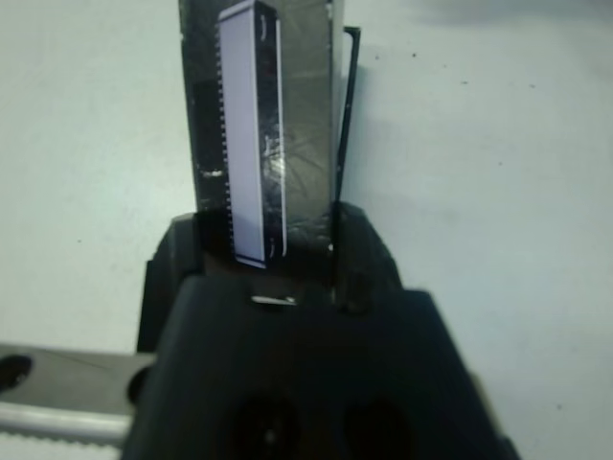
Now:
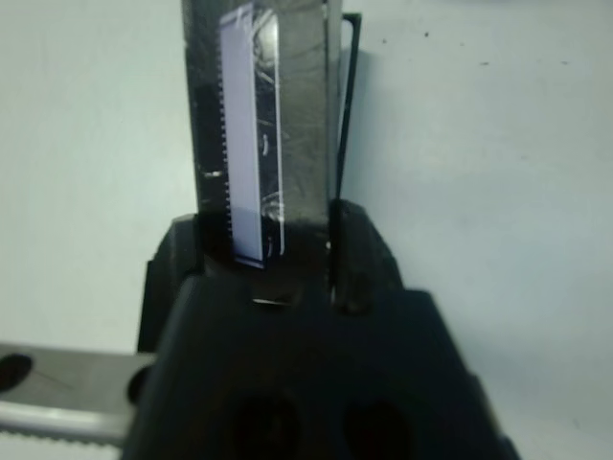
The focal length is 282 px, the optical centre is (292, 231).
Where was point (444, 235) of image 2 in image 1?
[435, 229]
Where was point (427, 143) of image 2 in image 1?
[417, 147]
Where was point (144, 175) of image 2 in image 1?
[148, 167]
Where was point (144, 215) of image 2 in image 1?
[145, 204]
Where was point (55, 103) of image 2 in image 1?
[62, 96]
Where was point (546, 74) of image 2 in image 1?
[518, 92]
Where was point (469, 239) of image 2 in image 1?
[457, 233]
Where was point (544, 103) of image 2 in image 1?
[517, 117]
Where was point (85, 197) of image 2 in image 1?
[86, 186]
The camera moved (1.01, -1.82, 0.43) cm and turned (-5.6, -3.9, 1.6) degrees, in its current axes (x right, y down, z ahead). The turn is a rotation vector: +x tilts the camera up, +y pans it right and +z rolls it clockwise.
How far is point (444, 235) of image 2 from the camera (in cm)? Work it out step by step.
In image 1: (435, 229)
Lens distortion: small
Without the rotation = (435, 229) rotated by (5.6, 3.9, -1.6) degrees = (461, 196)
Parallax in y = 196 - 235 = -39 px
Pixels from centre = 196 - 231 = -35 px
Depth = (focal length * move down - pixels from centre * move ahead) / parallax = (282 * (-1.82) - (-35) * 0.43) / (-39) = (-513.24 - (-15.05)) / (-39) = -498.19 / (-39) = 12.8 cm
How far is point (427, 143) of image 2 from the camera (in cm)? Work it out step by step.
In image 1: (417, 147)
Lens distortion: small
Without the rotation = (417, 147) rotated by (5.6, 3.9, -1.6) degrees = (443, 108)
Parallax in y = 108 - 143 = -35 px
Pixels from centre = 108 - 231 = -123 px
Depth = (focal length * move down - pixels from centre * move ahead) / parallax = (282 * (-1.82) - (-123) * 0.43) / (-35) = (-513.24 - (-52.89)) / (-35) = -460.35 / (-35) = 13.2 cm
